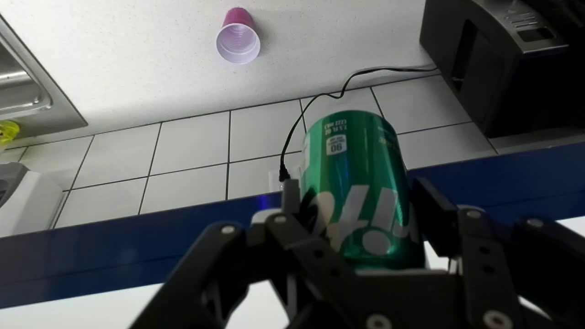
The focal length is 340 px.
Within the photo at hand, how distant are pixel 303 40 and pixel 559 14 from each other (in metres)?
0.499

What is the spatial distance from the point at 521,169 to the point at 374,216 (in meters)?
0.246

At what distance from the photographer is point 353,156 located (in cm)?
15.2

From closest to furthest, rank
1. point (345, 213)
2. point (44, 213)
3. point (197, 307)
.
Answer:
point (197, 307)
point (345, 213)
point (44, 213)

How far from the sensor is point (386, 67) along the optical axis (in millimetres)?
901

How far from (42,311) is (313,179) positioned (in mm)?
284

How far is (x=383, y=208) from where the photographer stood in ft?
0.443

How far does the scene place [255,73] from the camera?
887 mm

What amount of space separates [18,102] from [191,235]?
919mm

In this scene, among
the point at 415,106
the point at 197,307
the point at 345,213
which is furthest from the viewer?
the point at 415,106

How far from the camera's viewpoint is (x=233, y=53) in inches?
29.40

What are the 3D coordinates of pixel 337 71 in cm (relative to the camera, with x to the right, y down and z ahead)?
(11.5, -25.3, 90.1)

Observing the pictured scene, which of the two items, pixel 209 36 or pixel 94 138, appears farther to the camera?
pixel 94 138

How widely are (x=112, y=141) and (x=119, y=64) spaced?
9.09 inches

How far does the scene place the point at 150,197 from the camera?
791 millimetres

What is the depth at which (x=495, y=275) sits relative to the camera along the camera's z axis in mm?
88

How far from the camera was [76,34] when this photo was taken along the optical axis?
0.772 m

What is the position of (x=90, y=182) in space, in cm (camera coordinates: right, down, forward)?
(-52.0, 4.4, 85.4)

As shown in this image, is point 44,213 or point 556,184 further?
point 44,213

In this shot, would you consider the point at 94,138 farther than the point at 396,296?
Yes

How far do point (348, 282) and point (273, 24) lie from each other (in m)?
0.795

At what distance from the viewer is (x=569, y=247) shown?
10.5 centimetres

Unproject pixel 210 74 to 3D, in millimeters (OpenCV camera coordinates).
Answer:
(-222, -239, 878)
